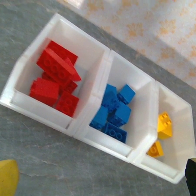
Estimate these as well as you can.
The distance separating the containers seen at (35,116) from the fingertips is 18.7 cm.
